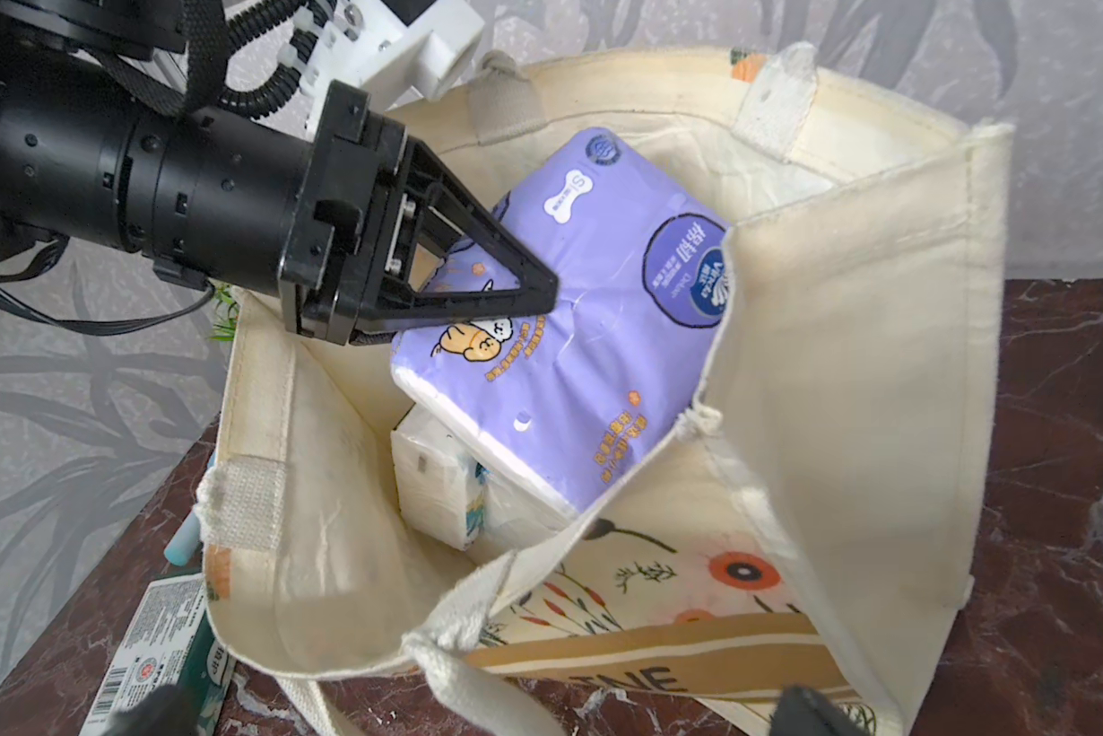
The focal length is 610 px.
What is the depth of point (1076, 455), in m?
0.37
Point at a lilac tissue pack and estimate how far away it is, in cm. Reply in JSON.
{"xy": [560, 390], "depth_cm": 23.6}
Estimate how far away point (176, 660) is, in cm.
46.7
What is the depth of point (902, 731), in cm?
31.2
